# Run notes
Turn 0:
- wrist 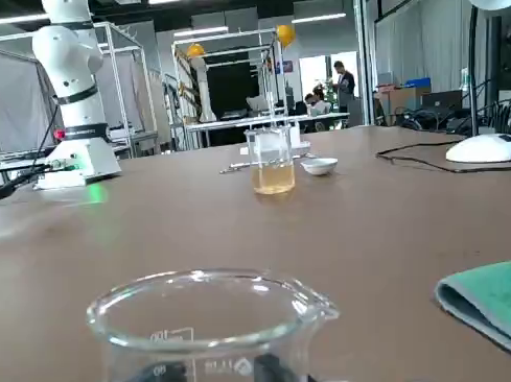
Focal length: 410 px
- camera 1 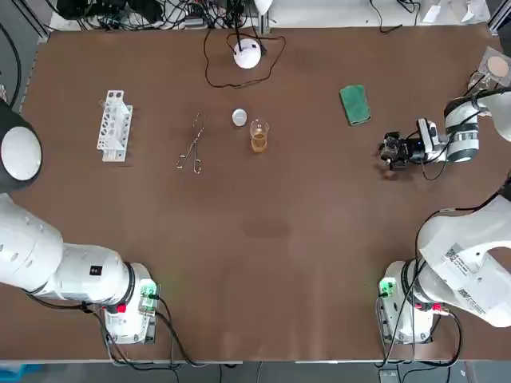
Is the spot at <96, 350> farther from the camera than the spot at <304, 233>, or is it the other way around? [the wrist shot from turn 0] The spot at <304, 233> is deeper.
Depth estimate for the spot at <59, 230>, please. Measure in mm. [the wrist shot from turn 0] The depth is 577 millimeters.
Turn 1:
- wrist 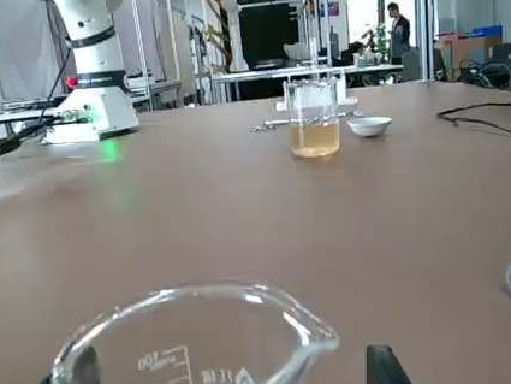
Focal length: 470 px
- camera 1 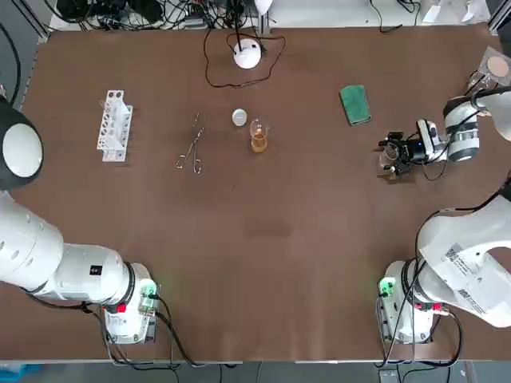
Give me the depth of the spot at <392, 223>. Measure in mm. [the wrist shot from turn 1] The camera is 367 millimeters from the spot at <392, 223>.
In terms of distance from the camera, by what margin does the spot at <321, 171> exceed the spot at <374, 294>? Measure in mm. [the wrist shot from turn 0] The spot at <321, 171> is farther by 460 millimeters.
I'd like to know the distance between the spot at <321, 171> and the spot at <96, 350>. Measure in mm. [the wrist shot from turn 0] ~553 millimeters
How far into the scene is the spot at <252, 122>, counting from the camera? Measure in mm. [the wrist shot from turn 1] About 1109 millimeters.
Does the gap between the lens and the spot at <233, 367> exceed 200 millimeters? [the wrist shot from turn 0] nope
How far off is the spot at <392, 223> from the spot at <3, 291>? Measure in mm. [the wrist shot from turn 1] Around 289 millimeters.
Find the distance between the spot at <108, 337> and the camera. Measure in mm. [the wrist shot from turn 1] About 162 millimeters from the camera.
